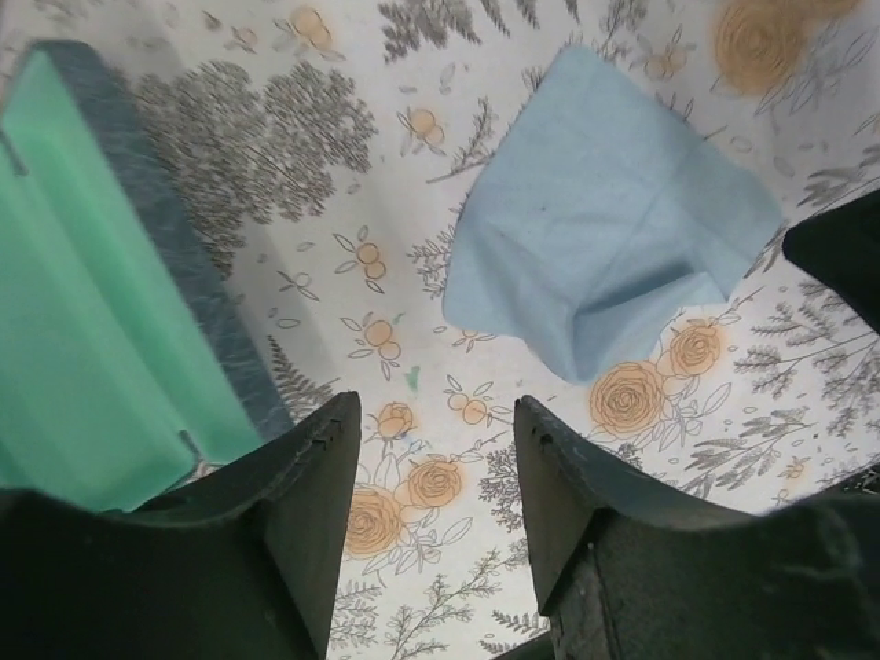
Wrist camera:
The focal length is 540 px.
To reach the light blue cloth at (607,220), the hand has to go right.
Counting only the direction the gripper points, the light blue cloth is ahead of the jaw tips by 119 mm.
